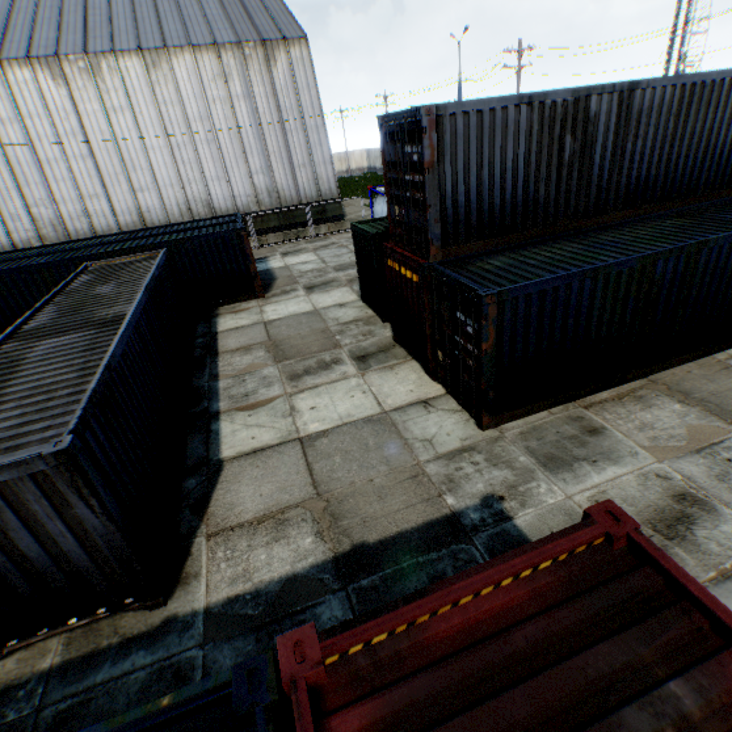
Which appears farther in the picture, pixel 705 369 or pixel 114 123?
pixel 114 123

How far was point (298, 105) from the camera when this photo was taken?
94.4ft

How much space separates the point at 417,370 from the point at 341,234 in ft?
66.6

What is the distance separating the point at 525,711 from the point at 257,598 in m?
4.92

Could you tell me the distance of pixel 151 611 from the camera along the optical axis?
620 centimetres

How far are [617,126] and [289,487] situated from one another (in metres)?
10.8

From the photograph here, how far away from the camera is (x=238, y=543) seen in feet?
23.2

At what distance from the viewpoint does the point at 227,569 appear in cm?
664

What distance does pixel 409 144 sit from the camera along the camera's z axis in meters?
9.16

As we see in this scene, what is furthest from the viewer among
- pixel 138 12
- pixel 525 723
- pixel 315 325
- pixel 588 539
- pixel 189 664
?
pixel 138 12

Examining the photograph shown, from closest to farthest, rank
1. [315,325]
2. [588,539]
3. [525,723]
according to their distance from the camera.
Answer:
1. [525,723]
2. [588,539]
3. [315,325]

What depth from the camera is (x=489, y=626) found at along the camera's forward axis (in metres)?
2.57

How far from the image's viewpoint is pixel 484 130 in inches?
343

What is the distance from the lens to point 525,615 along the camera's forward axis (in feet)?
8.52

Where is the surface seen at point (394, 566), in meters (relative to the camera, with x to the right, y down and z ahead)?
(0.44, 3.05, 6.25)

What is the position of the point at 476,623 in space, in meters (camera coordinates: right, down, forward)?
(0.72, 1.66, 2.60)

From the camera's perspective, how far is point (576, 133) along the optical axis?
9.33m

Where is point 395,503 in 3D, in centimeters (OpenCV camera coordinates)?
(54, 245, 734)

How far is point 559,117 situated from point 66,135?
2868 centimetres

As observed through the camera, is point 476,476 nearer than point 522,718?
No

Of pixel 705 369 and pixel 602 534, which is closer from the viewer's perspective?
pixel 602 534

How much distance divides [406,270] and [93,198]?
25.2 meters

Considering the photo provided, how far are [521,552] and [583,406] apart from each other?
23.6 feet
